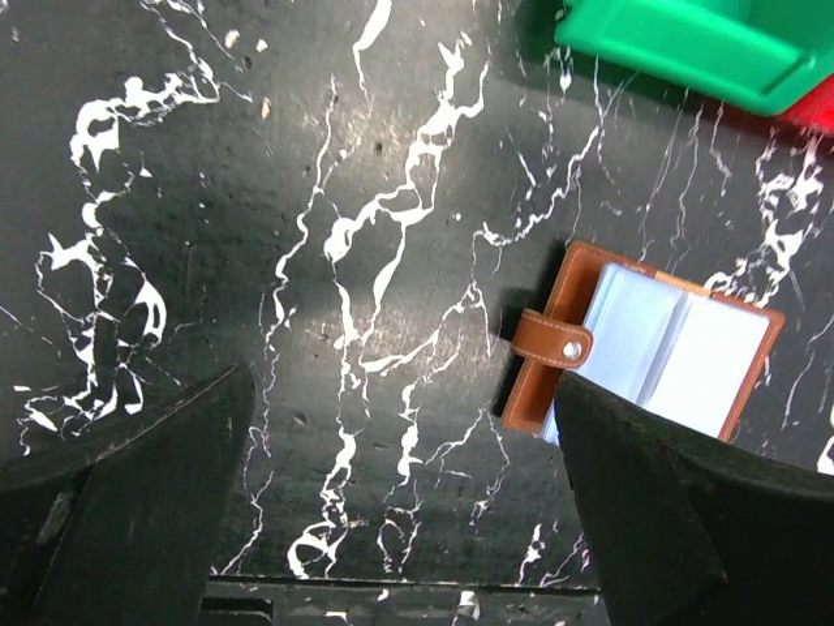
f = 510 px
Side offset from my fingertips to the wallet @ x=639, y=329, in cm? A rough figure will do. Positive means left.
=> -12
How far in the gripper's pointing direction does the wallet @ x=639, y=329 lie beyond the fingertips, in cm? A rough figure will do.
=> 9
